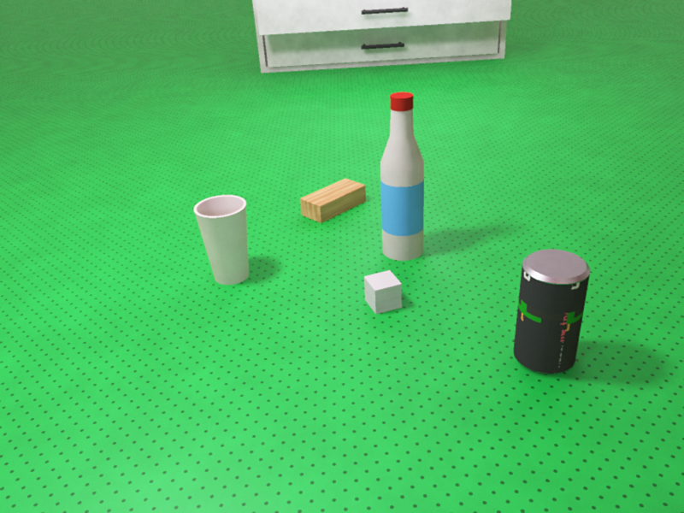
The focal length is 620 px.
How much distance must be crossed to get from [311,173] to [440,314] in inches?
20.30

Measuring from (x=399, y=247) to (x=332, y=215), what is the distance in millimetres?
180

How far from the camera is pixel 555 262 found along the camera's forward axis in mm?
630

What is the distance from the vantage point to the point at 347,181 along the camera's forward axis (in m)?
1.074

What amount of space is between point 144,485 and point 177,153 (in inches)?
35.56

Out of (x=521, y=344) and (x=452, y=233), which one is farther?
(x=452, y=233)

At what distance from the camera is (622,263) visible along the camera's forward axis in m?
0.851

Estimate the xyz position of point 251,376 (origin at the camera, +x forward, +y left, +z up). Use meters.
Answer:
(0.690, 0.101, -0.134)

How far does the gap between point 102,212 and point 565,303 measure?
815 millimetres

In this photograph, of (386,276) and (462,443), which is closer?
(462,443)

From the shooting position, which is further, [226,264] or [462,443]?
[226,264]

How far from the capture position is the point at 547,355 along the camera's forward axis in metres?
0.648

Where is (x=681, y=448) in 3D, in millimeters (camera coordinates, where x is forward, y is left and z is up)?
(569, -312, -176)

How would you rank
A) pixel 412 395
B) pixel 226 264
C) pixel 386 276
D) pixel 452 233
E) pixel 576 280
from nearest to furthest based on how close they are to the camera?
pixel 576 280 → pixel 412 395 → pixel 386 276 → pixel 226 264 → pixel 452 233

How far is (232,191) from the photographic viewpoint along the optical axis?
1.142 m

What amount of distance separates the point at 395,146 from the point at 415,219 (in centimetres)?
10.8

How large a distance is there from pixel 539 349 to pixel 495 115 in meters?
0.912

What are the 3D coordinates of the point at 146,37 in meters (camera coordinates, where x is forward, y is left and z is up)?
(2.623, 0.828, 0.929)

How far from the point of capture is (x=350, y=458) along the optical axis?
58.1 centimetres

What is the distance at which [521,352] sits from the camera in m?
0.669

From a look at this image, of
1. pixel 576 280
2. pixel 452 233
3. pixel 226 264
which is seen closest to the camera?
pixel 576 280

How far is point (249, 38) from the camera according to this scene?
8.058 ft

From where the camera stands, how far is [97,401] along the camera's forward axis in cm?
66.9
